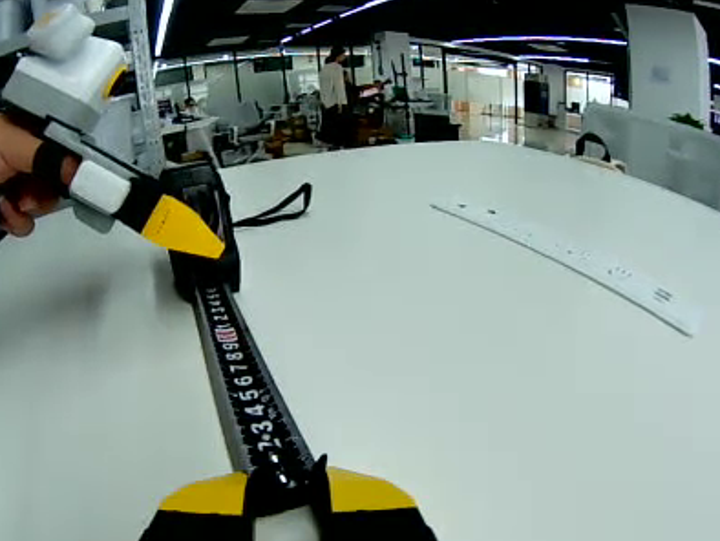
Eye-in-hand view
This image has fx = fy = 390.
The distance between the camera and the spot at (289, 247) comes out to 0.315 m.
The distance between the camera and the spot at (298, 273) comes out to 0.272 m.
The distance between the camera and the spot at (550, 536) comes out to 0.095 m.
The distance between the camera and the spot at (211, 137) comes out to 4.233 m.
The distance between the camera and the spot at (313, 269) comes out to 0.277 m.
The distance between the camera and the spot at (446, 384) comes out to 0.167 m.
The spot at (95, 94) lies at roughly 0.180 m from the camera.
The distance separating the spot at (211, 137) and the spot at (313, 269) is roughly 4.606 m.
